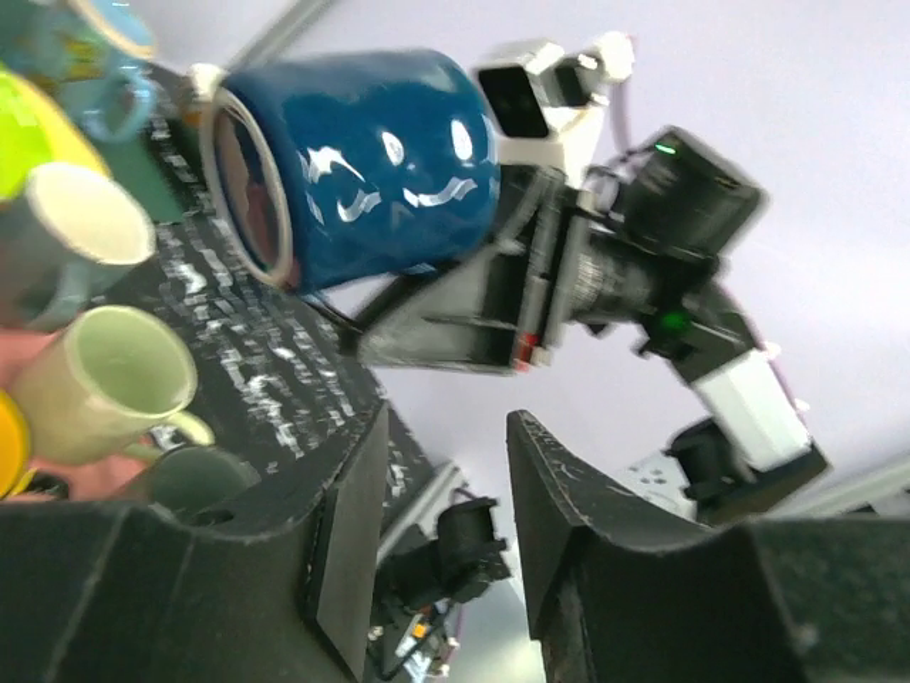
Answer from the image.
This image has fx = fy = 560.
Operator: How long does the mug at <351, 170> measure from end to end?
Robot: About 4.4 inches, I think.
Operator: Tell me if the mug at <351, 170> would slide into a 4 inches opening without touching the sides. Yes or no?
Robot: Yes.
